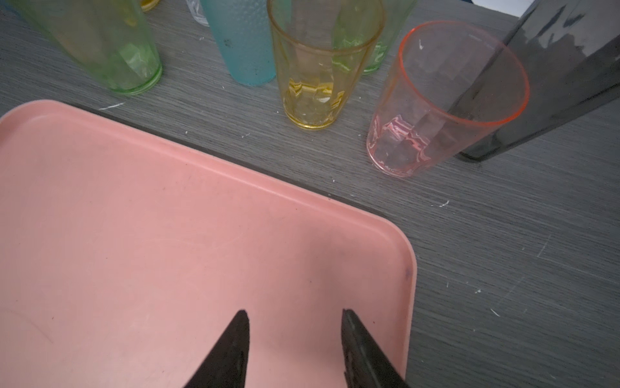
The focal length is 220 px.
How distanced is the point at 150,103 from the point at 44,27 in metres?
0.08

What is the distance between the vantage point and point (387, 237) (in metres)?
0.19

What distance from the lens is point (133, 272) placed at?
169mm

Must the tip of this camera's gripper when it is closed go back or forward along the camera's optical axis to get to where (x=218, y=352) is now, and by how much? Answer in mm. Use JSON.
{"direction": "back", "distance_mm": 26}

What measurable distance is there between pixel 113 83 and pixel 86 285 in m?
0.17

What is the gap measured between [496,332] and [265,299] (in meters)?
0.18

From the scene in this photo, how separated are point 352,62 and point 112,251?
0.23 m

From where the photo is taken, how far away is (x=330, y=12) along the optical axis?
18.2 centimetres

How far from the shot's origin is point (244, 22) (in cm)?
17.6

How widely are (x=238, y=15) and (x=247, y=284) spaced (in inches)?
7.78

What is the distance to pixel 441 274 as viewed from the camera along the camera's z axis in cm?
18.2

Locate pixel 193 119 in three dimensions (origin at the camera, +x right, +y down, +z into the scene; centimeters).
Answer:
(-10.6, -7.3, 22.1)

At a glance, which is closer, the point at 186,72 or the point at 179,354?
the point at 179,354

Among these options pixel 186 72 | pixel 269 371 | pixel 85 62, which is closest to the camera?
pixel 269 371

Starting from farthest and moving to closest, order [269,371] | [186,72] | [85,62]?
1. [186,72]
2. [85,62]
3. [269,371]

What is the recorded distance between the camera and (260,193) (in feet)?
0.64

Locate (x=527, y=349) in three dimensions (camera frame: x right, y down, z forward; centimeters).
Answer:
(17.7, 11.1, 16.7)

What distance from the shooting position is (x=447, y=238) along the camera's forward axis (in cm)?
19.3

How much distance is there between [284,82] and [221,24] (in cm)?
7.0

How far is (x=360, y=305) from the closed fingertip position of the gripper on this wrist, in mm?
95

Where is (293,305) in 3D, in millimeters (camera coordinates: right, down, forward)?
(-3, 79, 167)

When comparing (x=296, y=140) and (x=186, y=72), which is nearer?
(x=296, y=140)

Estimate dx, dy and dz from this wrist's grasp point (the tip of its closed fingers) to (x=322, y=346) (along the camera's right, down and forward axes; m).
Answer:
(0.019, 0.053, 0.064)

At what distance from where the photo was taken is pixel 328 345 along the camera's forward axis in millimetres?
159

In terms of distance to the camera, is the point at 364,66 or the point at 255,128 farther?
the point at 255,128

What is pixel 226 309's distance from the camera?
163 millimetres

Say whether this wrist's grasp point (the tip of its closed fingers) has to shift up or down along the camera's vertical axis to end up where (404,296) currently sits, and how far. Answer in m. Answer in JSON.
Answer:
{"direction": "down", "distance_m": 0.023}
